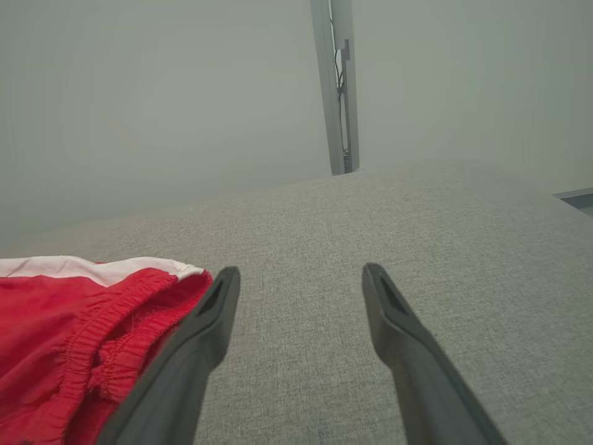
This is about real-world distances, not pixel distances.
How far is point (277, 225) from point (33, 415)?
0.233 metres

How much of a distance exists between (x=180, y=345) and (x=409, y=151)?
73.5 cm

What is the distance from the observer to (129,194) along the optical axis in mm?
672

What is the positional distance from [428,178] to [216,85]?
43.8 centimetres

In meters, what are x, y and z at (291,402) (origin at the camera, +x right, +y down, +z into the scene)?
(-0.003, 0.102, 0.172)

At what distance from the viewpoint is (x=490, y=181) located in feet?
1.164

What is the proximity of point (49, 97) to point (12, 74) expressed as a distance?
6.6cm

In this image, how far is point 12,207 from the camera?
0.650 m

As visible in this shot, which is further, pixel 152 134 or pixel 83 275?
pixel 152 134

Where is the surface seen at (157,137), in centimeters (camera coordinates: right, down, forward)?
(-28.6, -17.4, 62.1)

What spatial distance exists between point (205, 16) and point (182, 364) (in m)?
0.627

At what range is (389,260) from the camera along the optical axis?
0.255m

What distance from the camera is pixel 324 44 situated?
0.588 metres

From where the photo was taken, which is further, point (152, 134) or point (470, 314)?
point (152, 134)

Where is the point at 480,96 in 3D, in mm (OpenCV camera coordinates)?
(406, -280, 666)

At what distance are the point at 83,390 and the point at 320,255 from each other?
0.186m

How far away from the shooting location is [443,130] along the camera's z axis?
700mm

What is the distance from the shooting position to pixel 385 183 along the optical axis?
0.387 meters

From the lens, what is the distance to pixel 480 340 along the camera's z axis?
7.36 inches

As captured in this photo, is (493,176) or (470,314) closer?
(470,314)

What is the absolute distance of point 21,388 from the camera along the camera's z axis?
0.527 ft

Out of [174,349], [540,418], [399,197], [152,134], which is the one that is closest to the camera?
[174,349]

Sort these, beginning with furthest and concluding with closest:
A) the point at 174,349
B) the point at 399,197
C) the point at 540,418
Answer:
the point at 399,197
the point at 540,418
the point at 174,349
